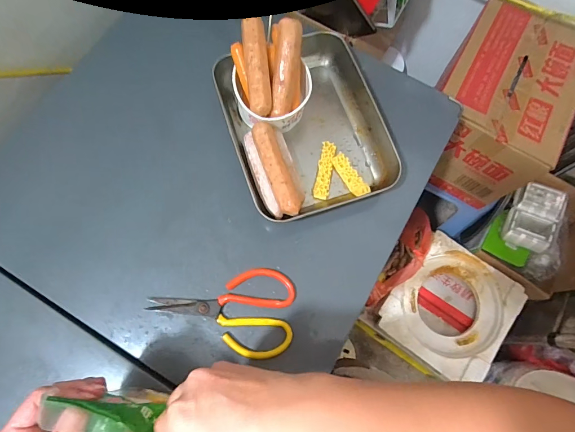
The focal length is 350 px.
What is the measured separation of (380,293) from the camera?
2.876ft

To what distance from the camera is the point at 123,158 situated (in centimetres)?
48.1

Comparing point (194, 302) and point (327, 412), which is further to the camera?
point (194, 302)

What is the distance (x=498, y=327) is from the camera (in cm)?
95.9

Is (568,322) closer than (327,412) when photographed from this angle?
No

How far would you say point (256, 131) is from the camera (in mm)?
441

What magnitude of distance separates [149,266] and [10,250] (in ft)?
0.60

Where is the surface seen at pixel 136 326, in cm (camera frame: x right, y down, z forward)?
(-18.3, 13.4, 41.9)

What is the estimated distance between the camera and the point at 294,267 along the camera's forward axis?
1.494ft

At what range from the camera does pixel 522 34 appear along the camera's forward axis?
2.352 ft

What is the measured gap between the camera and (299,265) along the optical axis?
1.499 feet

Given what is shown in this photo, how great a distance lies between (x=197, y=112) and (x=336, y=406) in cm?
42.4

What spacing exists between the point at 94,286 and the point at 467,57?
30.53 inches

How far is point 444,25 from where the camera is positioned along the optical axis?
879 mm

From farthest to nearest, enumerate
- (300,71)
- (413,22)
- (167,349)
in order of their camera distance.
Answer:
(413,22) > (300,71) > (167,349)

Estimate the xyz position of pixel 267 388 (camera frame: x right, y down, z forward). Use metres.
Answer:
(-0.014, 0.116, 0.234)

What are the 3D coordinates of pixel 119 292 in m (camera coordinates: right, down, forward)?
(-0.208, 0.094, 0.429)

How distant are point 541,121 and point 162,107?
0.68 m

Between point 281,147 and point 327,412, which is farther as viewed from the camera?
point 281,147

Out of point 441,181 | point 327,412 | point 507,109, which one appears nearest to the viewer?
point 327,412

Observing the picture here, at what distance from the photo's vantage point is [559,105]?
2.168ft

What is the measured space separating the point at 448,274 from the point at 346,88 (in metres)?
0.75

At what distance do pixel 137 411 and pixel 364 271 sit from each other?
0.29 m
